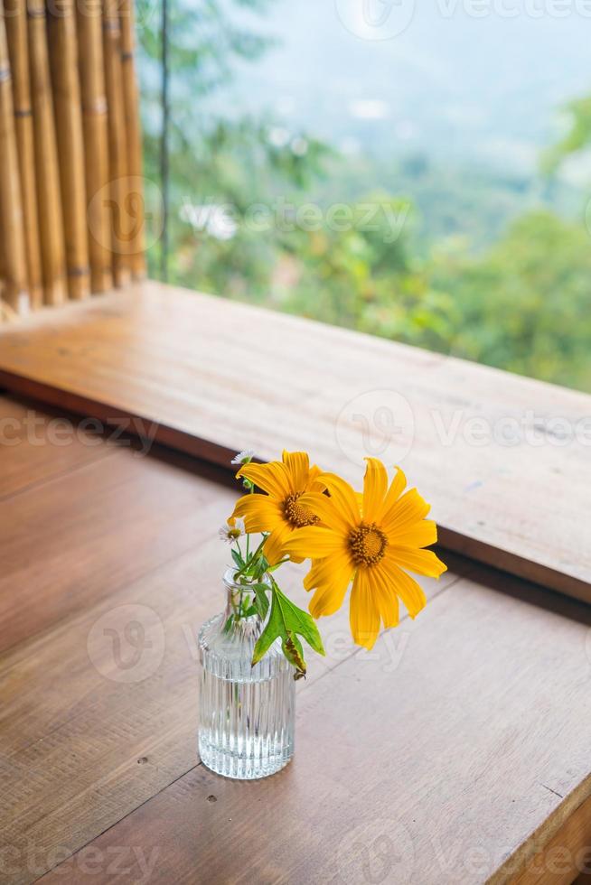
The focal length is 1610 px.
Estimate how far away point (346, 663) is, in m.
1.062
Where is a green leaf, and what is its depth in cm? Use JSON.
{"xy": [288, 631], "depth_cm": 87.0}
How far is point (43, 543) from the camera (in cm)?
121.4
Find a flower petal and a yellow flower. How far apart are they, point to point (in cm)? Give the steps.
Flower petal: at (363, 611), depth ≈ 84.5 cm
Yellow flower: at (367, 550), depth ≈ 84.8 cm
Gap in the image plane ≈ 3.2 cm
Depth gap = 84.8 − 84.5 = 0.3 cm
Total distance = √(gap in the image plane² + depth gap²) = √(3.2² + 0.3²) = 3.2 cm
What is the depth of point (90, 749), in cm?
96.8
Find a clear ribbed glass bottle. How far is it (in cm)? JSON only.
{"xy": [242, 694], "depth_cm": 91.0}
